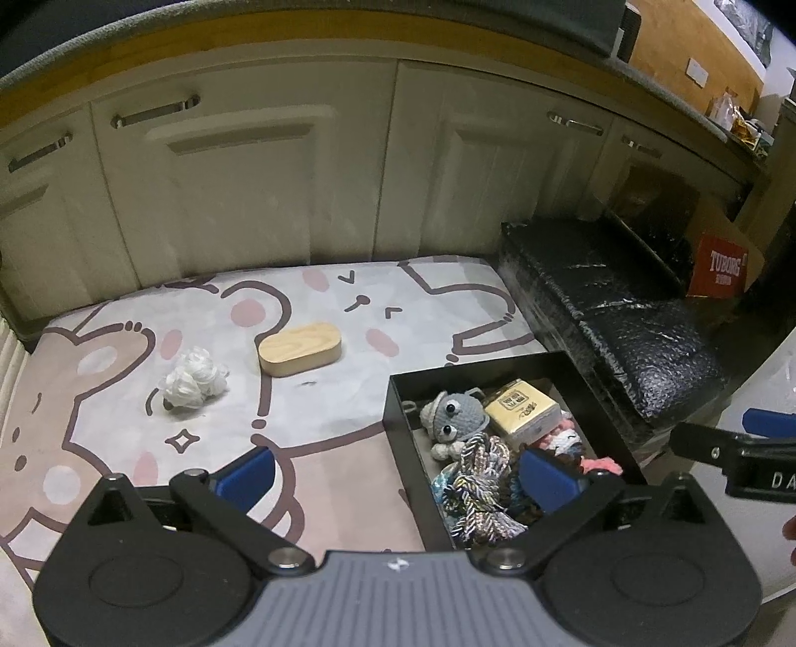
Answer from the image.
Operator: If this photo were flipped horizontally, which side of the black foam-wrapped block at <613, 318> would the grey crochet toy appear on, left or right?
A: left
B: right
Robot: B
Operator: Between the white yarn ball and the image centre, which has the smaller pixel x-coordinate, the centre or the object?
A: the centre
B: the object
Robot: B
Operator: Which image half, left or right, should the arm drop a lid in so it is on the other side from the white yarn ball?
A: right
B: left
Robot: A
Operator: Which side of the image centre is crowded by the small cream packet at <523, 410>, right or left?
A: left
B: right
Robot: B
